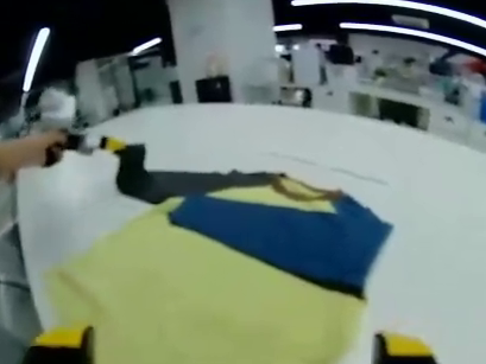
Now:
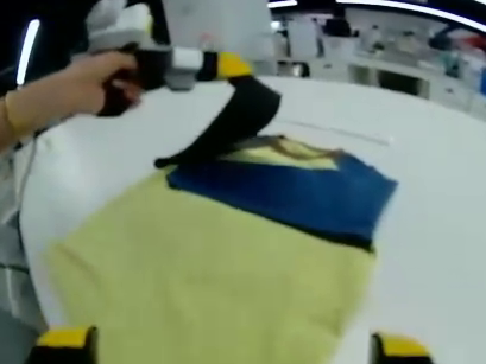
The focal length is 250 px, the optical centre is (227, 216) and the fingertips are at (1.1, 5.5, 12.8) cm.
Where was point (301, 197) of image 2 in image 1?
[297, 241]
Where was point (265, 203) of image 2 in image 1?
[262, 245]
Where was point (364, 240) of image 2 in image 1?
[356, 287]
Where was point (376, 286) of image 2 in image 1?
[365, 331]
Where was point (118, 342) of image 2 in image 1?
out of view
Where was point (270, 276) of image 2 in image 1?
[264, 320]
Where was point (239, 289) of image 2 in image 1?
[234, 331]
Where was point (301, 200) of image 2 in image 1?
[297, 244]
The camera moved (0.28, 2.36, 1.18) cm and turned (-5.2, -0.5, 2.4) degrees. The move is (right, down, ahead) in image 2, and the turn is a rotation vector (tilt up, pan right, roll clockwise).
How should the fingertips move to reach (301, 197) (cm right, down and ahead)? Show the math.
Match in image 1: (297, 241)
Lens distortion: too large to triangulate
Estimated depth ≈ 29.8 cm
Right of the camera ≈ 9.0 cm
Down from the camera ≈ -2.3 cm
From the fingertips = (right, down, depth) − fingertips = (9.0, -2.3, 29.8) − (1.1, 5.5, 12.8) = (7.9, -7.8, 17.0) cm
Would the fingertips close on that exact spot? no
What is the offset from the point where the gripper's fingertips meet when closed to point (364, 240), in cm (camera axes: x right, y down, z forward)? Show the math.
Match in image 1: (356, 287)
Lens distortion: too large to triangulate
Estimated depth ≈ 22.4 cm
Right of the camera ≈ 13.7 cm
Down from the camera ≈ 2.4 cm
From the fingertips = (right, down, depth) − fingertips = (13.7, 2.4, 22.4) − (1.1, 5.5, 12.8) = (12.6, -3.1, 9.6) cm
Would the fingertips close on that exact spot? no
